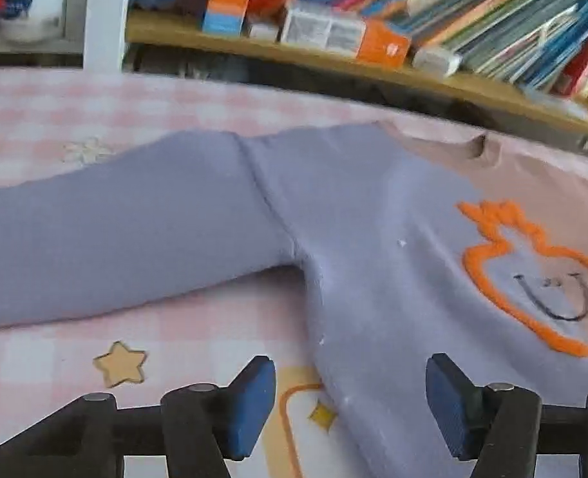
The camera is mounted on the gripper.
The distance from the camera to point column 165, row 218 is 28.9 centimetres.
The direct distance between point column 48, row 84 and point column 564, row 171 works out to 56.7 centimetres.
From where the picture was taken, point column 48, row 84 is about 40.3 centimetres away.
